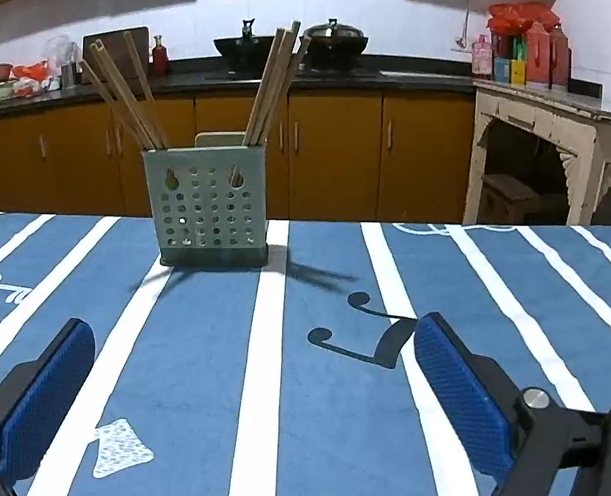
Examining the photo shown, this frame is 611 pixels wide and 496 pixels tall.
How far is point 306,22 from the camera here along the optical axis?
5.757 feet

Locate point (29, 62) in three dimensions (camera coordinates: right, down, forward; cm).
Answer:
(-170.5, -114.1, 174.1)

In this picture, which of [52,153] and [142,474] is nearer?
[142,474]

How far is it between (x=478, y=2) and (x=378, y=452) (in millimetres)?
2282

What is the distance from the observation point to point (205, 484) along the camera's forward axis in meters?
0.205

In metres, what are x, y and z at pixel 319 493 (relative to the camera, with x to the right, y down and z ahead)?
(0.014, 0.154, 0.206)

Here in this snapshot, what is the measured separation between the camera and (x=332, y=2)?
5.604ft

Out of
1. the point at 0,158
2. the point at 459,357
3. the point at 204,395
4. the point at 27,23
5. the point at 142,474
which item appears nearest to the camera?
the point at 459,357

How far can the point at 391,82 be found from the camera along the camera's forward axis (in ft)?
4.574

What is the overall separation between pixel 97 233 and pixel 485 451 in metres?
0.555

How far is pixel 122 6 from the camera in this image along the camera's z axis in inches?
65.18

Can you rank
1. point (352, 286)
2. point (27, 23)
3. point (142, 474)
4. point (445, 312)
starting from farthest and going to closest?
1. point (27, 23)
2. point (352, 286)
3. point (445, 312)
4. point (142, 474)

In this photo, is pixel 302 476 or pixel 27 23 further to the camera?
pixel 27 23

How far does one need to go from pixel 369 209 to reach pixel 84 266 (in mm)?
1364

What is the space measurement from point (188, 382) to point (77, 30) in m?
2.312

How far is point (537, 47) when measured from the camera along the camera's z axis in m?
1.457

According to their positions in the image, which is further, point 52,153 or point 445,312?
point 52,153

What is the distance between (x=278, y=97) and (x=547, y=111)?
0.925m

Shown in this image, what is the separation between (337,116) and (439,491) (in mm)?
1426

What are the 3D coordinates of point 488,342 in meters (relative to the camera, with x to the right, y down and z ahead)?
(0.176, 0.092, 0.331)

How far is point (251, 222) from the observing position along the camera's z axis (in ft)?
1.387

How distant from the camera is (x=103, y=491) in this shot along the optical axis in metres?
0.185

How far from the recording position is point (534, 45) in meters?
1.469
